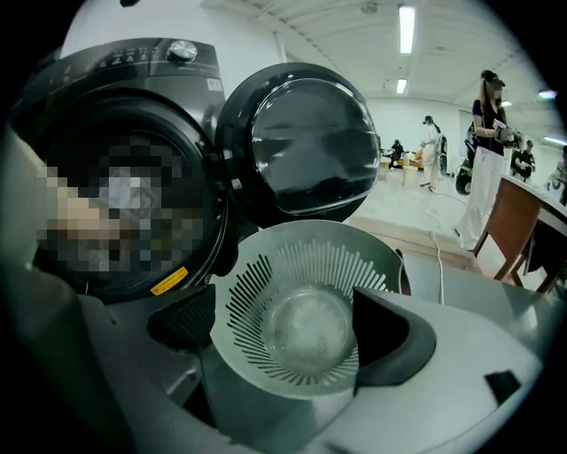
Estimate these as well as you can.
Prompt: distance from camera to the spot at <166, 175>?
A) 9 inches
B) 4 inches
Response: A) 9 inches

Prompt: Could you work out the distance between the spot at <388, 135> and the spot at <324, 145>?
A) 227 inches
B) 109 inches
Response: A) 227 inches

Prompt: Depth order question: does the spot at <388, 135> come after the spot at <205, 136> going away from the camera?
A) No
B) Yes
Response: B) Yes

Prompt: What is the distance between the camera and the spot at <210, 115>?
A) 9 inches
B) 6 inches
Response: A) 9 inches

